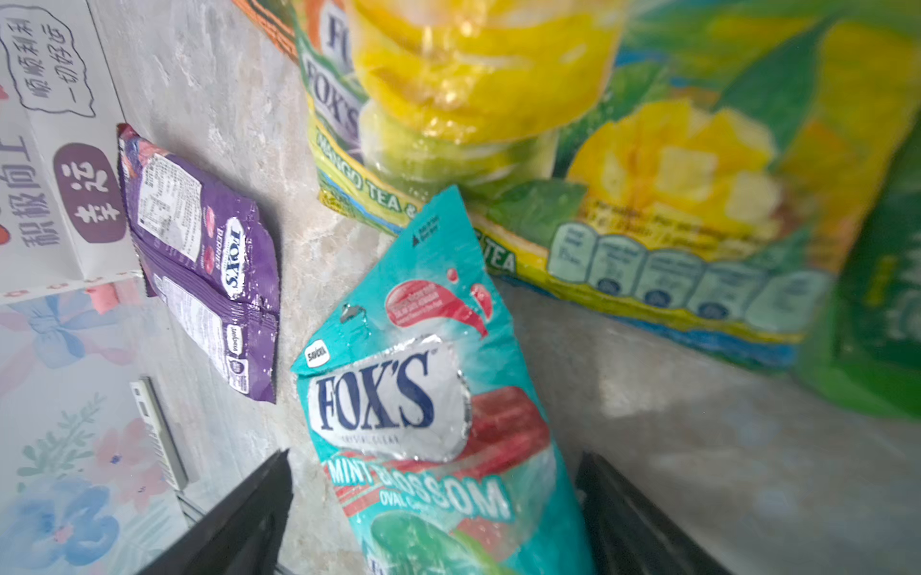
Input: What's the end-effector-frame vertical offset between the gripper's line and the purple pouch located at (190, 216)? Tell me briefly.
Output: That's 3.4 centimetres up, gripper frame.
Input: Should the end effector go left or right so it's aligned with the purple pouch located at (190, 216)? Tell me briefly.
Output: left
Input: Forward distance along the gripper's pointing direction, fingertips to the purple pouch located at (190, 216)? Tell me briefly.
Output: It's 13.8 centimetres.
